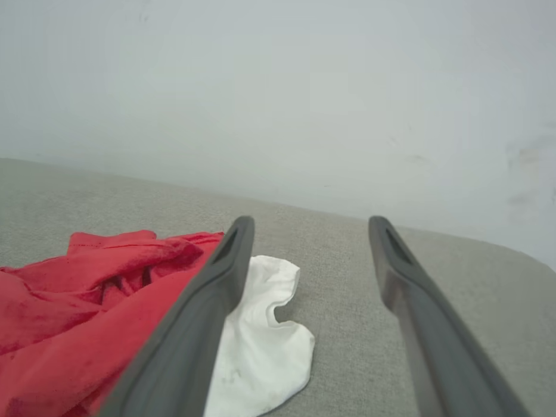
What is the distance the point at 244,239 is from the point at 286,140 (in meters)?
0.51

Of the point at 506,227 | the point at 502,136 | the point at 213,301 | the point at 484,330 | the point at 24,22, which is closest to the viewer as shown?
the point at 213,301

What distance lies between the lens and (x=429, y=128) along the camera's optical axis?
49.5 centimetres

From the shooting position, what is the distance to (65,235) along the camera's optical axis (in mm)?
353

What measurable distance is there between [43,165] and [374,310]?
2.007ft

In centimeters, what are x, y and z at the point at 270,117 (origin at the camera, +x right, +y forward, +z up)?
(-1.3, 56.9, 17.9)

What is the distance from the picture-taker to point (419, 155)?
0.52 m

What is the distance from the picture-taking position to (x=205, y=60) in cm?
55.9

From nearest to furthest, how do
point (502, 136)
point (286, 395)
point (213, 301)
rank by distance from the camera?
point (213, 301), point (286, 395), point (502, 136)

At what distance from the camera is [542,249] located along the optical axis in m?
0.53

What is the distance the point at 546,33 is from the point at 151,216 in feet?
2.11

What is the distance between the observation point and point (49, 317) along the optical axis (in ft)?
0.69

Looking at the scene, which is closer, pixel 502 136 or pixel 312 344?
pixel 312 344

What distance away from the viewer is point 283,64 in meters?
0.52

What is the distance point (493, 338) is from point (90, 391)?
12.65 inches

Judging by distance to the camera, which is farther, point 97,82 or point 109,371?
point 97,82

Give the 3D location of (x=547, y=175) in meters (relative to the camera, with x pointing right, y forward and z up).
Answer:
(0.488, 0.467, 0.060)

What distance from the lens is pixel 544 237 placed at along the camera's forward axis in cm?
51.3

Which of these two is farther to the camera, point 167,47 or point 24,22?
point 24,22

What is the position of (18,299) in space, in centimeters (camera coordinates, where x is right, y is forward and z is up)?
(-18.3, 21.6, -6.4)

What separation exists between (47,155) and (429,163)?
0.91 meters

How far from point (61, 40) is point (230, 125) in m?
0.40

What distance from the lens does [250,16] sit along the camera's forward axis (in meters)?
0.50
